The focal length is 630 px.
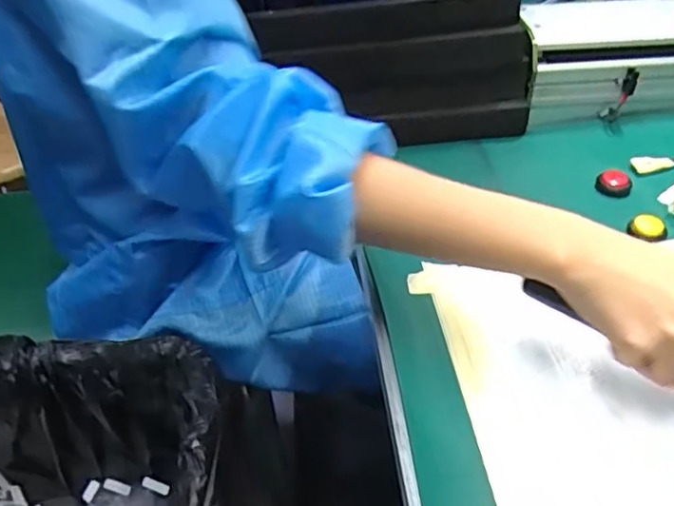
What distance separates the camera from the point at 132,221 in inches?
24.66

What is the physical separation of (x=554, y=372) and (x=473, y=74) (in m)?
0.32

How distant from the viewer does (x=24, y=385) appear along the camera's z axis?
23.62 inches

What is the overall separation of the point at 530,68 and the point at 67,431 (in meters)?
0.60

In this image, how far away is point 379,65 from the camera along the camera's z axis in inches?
23.75

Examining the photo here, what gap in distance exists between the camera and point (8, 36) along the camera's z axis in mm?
523

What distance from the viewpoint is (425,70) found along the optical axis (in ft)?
2.02

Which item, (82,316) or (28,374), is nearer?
(28,374)

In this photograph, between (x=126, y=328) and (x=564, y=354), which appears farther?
(x=126, y=328)

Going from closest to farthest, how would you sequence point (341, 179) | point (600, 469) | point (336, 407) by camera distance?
1. point (341, 179)
2. point (600, 469)
3. point (336, 407)

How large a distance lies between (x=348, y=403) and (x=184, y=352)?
52.9 cm

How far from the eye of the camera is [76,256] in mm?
713

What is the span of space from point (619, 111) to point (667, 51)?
7.5cm

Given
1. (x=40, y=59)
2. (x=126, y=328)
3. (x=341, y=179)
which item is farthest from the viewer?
(x=126, y=328)

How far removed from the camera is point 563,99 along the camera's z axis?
0.65 m

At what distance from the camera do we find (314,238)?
39.8cm

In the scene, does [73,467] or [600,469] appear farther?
[73,467]

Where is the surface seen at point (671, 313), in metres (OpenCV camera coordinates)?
(0.184, 0.033, 0.341)

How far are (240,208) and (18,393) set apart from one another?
1.168ft

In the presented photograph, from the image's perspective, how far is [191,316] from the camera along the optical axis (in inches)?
24.75

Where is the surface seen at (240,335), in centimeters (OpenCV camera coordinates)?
(-9.6, 8.3, 63.1)

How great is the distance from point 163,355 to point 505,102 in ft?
1.40

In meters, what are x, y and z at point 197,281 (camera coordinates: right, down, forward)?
(-0.141, 0.028, 0.634)
